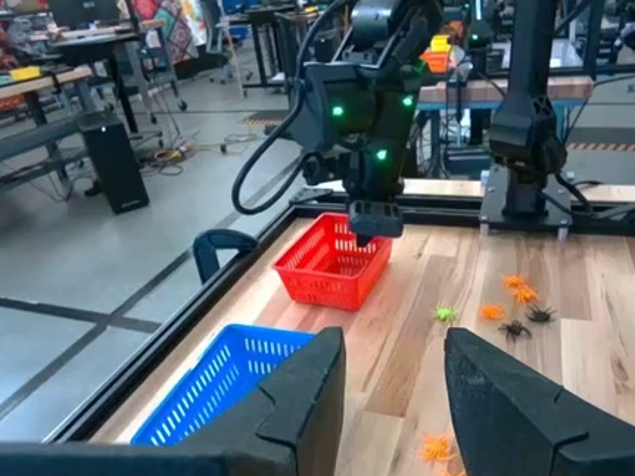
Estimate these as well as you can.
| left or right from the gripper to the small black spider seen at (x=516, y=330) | right |
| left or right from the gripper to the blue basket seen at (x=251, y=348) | left |
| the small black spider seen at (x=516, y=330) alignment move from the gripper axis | 159 mm right, then 180 mm down |
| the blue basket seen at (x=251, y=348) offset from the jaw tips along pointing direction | 321 mm |
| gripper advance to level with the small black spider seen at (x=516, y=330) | 360 mm |
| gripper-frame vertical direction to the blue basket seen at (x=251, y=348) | down |
